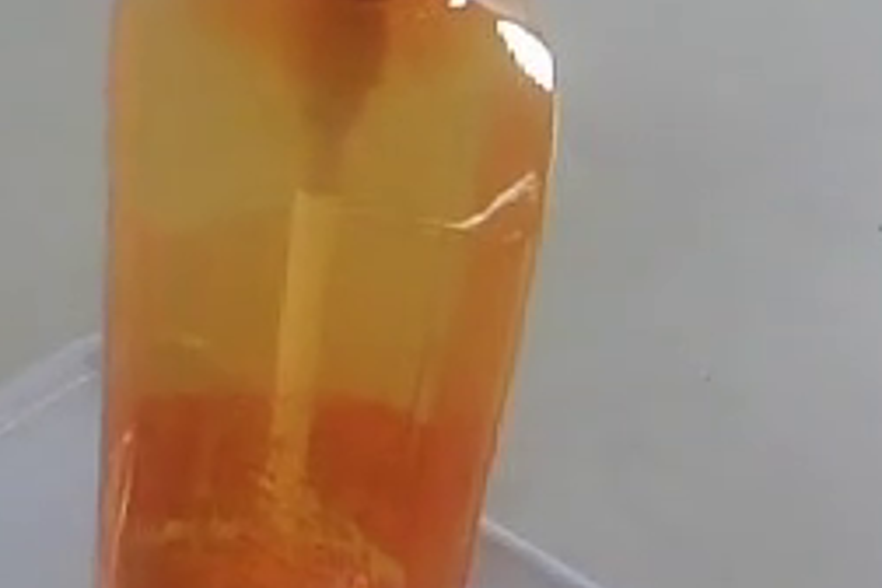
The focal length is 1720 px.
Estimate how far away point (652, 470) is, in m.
0.502
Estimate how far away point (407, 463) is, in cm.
30.4
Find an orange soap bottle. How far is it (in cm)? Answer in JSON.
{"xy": [330, 103], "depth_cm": 27.1}
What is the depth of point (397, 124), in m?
0.272
